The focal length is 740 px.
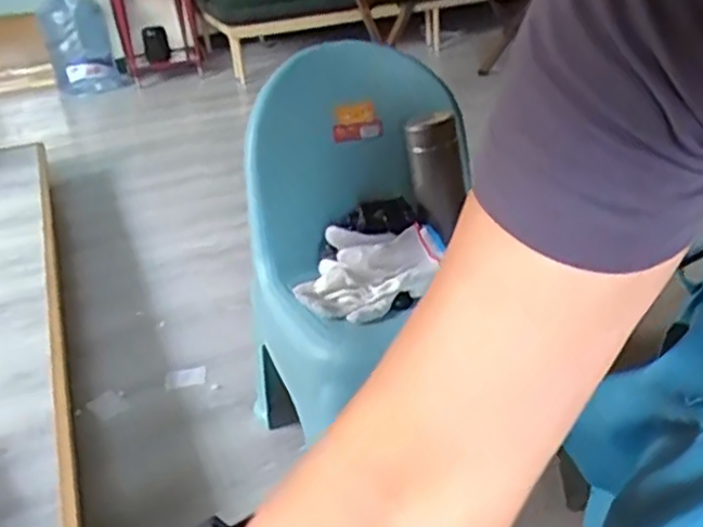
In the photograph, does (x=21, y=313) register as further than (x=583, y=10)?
Yes

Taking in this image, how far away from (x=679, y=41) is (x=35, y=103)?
2504 millimetres

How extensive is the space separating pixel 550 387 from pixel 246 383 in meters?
0.974

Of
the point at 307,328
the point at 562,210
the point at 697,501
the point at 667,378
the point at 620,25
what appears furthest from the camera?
the point at 307,328

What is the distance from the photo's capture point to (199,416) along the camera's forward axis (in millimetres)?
1157

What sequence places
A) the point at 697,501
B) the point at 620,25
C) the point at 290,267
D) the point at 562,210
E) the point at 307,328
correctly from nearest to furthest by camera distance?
the point at 620,25, the point at 562,210, the point at 697,501, the point at 307,328, the point at 290,267

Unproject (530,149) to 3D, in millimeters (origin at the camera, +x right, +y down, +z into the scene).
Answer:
(61, -39, 254)

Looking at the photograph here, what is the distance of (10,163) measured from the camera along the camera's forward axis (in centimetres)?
168.5

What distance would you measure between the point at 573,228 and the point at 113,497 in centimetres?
90.0

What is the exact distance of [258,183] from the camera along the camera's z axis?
90.4cm

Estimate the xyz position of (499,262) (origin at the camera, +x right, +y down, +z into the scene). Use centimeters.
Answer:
(5.5, 0.0, 27.3)

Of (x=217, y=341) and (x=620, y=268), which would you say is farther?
(x=217, y=341)

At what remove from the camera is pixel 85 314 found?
1321mm

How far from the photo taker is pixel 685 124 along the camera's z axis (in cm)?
22.7

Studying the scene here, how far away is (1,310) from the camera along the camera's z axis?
1198mm

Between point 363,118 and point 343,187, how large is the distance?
99mm

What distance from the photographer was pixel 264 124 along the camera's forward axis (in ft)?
2.890

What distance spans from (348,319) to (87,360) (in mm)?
613

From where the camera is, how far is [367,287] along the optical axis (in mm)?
839

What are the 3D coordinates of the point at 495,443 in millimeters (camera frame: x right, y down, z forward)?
(56, 70, 286)

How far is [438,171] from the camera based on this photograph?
0.897 meters

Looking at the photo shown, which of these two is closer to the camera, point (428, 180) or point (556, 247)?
point (556, 247)

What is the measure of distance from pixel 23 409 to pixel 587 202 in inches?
36.03
